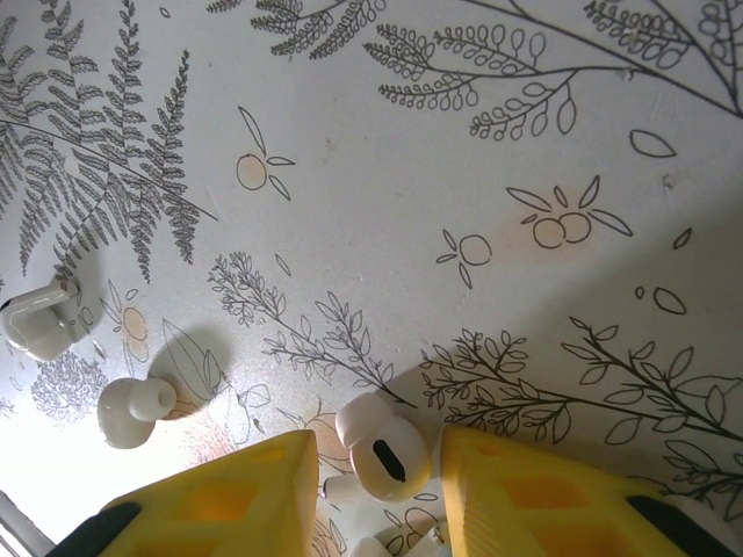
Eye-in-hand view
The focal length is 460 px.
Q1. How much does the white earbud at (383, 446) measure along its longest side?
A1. 22 mm

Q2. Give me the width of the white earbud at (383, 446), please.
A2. 15 mm

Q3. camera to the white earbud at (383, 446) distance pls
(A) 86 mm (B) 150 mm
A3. (A) 86 mm

